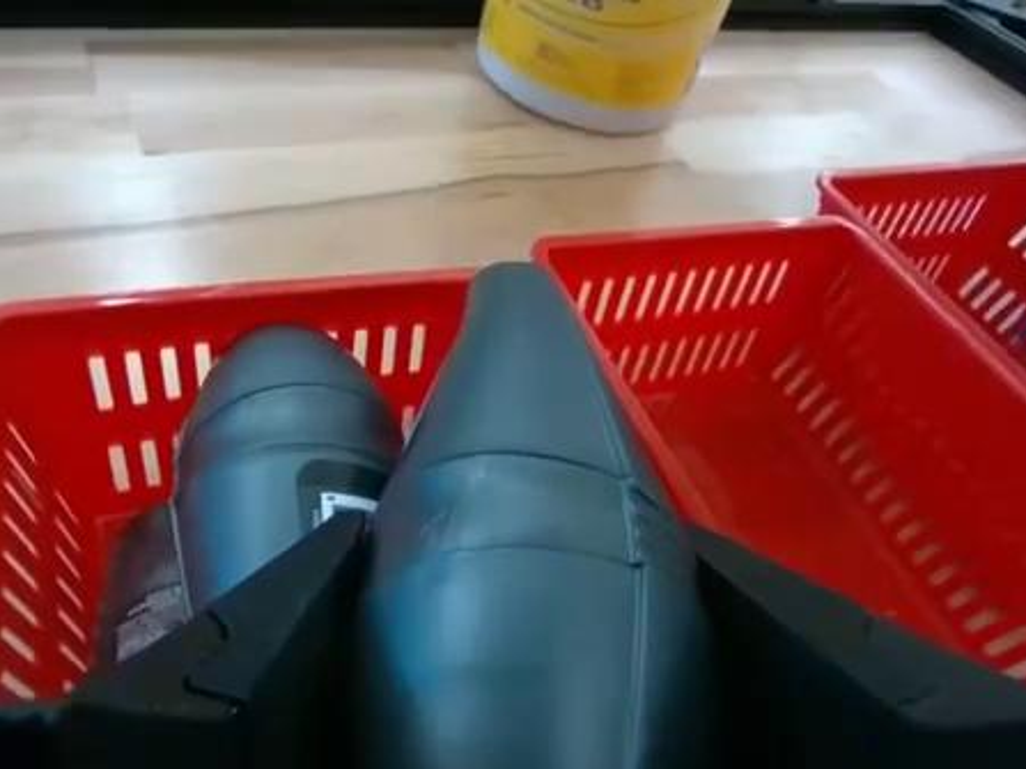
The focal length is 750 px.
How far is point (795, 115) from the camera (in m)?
0.337
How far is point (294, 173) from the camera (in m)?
0.248
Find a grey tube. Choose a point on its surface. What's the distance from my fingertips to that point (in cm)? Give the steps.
Where the fingertips would meet: at (513, 551), depth ≈ 11.0 cm
Grey tube: at (522, 529), depth ≈ 8.1 cm
Ahead = object depth - fingertip depth = 8.1 - 11.0 = -2.9 cm
Right of the fingertips ≈ -0.2 cm
Down from the fingertips ≈ -0.7 cm
Distance = √(ahead² + right² + down²) = √((-2.9)² + (-0.2)² + (-0.7)²) = 3.0 cm
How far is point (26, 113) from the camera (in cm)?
24.6
